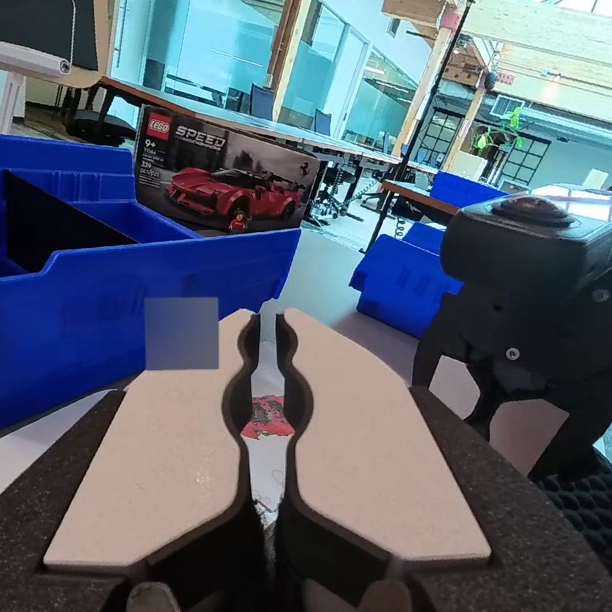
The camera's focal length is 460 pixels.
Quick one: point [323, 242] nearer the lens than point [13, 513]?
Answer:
no
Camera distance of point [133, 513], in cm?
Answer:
6.6 centimeters
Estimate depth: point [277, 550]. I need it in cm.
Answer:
20.9 centimeters
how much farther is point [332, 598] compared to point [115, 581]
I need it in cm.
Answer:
13.2 centimeters
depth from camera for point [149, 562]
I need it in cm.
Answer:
5.9 centimeters
